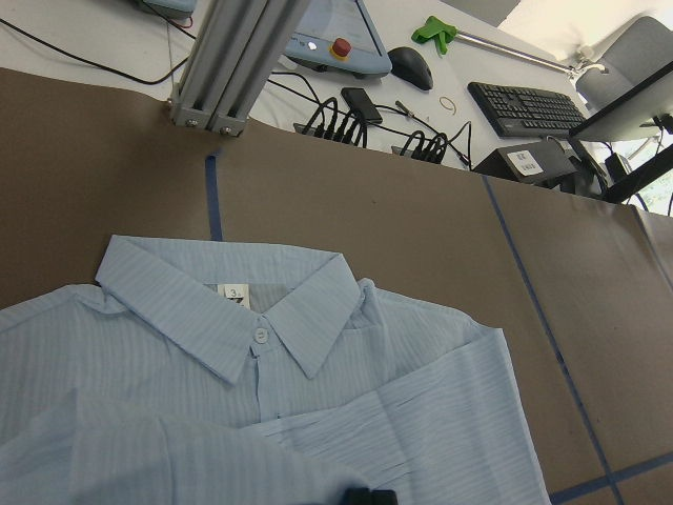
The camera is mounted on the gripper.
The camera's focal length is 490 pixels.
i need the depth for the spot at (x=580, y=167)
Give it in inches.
It's 39.2 inches away.

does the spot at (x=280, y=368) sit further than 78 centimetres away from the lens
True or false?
False

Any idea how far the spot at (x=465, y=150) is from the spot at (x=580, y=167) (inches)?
10.8 inches

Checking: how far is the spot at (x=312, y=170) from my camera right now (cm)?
Roughly 51.0 centimetres.

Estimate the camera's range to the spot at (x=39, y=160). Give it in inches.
Roughly 14.2 inches from the viewpoint.

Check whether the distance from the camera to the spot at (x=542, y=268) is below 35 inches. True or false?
True

